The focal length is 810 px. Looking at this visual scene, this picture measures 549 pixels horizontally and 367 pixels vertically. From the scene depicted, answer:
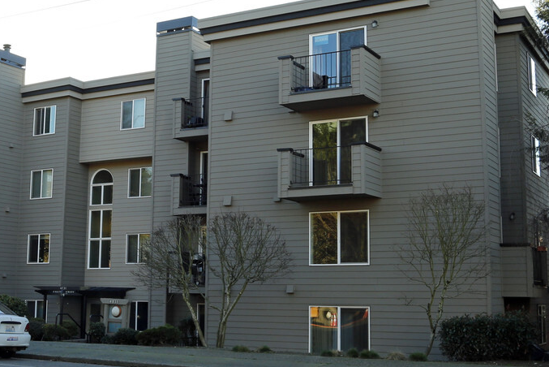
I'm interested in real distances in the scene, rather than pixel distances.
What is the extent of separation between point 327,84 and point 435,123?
3276 millimetres

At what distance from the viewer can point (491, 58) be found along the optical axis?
22.7 meters

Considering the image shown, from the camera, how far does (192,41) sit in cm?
2875

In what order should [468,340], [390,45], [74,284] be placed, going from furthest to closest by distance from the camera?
[74,284] > [390,45] > [468,340]

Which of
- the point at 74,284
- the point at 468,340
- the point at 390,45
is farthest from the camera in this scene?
the point at 74,284

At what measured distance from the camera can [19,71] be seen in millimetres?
33478

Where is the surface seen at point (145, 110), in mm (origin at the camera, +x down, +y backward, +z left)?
(-2806, -30931, 4988)

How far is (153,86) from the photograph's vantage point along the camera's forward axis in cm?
3080

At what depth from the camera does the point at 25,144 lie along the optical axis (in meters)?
33.2

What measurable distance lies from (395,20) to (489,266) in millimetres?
7171

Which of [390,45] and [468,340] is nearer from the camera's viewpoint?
[468,340]

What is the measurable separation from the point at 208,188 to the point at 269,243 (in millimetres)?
2941

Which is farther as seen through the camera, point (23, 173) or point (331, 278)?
point (23, 173)

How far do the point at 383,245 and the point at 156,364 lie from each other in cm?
770

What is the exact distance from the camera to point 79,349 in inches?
797

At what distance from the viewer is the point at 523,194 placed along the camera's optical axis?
74.8 feet

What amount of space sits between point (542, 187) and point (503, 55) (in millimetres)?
4253

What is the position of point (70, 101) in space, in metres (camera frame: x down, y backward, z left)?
(-3.30, -32.19, 8.24)

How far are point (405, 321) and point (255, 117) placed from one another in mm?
7412

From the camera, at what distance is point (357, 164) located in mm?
21450

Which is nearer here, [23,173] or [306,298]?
[306,298]

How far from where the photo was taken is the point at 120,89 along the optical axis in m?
31.5

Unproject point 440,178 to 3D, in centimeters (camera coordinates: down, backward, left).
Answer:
(-15, -2156, -435)
